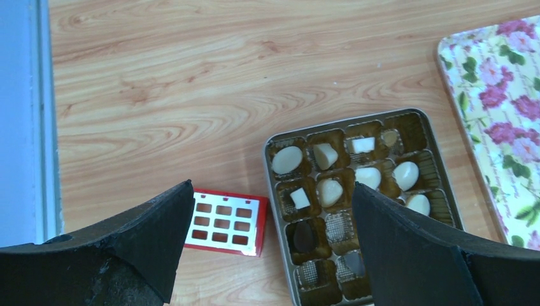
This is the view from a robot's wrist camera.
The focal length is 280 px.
Operator: At what distance from the camera does the surface at (x=59, y=18) appear, in m?
Robot: Roughly 0.37 m
Operator: Tell me if the surface at (x=349, y=184) is farther away than the surface at (x=454, y=282). Reply YES or NO.
Robot: YES
Operator: Give me the depth of the surface at (x=223, y=212). Report lengths in m.
Robot: Roughly 0.30 m
Operator: How much distance lies between the surface at (x=349, y=184) and the surface at (x=59, y=18), point to point, in m?
Robot: Roughly 0.44 m
